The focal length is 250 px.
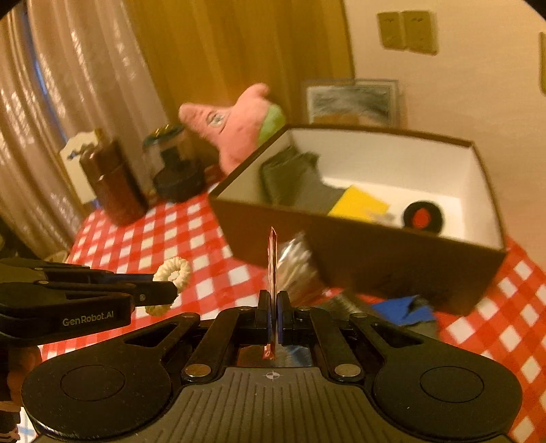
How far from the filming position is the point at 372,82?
438 mm

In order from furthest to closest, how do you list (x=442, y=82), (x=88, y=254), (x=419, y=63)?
(x=88, y=254) > (x=419, y=63) > (x=442, y=82)

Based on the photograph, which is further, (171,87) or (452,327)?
(171,87)

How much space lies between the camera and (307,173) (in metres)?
0.458

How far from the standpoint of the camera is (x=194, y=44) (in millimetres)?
438

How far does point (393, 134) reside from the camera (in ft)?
1.183

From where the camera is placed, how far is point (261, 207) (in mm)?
268

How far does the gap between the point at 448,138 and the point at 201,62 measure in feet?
1.733

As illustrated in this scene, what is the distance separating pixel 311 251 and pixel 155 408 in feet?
0.814

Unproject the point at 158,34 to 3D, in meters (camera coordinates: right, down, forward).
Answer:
(-0.257, -0.451, 0.396)

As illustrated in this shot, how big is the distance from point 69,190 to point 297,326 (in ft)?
5.815

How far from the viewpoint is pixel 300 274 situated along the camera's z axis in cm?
26.7

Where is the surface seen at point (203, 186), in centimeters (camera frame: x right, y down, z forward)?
(-15.9, -11.4, 56.3)

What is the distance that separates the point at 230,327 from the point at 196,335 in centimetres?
1.3

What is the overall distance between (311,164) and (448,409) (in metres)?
0.471

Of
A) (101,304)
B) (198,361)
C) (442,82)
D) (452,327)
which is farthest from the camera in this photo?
(442,82)

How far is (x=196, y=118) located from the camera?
0.509 m

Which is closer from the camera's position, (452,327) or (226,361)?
(226,361)

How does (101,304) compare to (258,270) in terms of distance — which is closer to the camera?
(101,304)

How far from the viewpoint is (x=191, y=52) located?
44.9 centimetres

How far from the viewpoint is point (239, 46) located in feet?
1.544

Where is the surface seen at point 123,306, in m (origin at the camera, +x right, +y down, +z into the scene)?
(-0.078, 0.037, 0.113)

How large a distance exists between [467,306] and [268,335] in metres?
0.256
